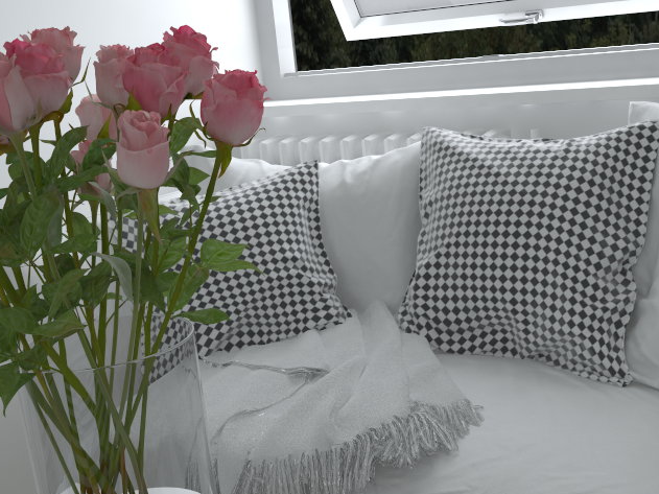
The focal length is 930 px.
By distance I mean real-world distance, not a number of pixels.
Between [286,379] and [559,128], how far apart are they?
94cm

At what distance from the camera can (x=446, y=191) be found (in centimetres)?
185

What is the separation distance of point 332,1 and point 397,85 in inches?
22.0

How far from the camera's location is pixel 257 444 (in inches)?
58.0

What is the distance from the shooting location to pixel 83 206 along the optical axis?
2191 mm

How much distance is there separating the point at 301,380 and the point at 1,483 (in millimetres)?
788

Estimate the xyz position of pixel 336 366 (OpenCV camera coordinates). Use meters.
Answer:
(0.01, 0.22, 1.69)

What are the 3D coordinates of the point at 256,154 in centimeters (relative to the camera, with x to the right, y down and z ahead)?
(-20, -25, 251)

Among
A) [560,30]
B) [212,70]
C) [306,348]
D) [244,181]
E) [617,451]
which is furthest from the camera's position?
[560,30]

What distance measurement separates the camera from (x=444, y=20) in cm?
279

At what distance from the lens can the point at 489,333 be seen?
70.2 inches

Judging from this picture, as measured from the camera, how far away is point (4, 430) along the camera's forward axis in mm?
2033

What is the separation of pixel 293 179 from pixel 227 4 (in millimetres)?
868

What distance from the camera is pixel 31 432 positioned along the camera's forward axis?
0.86 m

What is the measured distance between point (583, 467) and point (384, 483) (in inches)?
11.5

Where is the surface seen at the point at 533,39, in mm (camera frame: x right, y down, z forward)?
(1468, -1498, 6588)

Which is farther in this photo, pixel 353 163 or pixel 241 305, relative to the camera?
pixel 353 163

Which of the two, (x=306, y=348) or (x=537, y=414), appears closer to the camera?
(x=537, y=414)

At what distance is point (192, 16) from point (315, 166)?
747 millimetres

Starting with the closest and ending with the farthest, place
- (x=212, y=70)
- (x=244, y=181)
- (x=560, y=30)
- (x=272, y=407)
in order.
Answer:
(x=212, y=70), (x=272, y=407), (x=244, y=181), (x=560, y=30)

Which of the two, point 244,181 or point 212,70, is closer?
point 212,70

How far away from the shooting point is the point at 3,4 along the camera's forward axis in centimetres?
198

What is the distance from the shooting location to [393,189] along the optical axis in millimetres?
1979
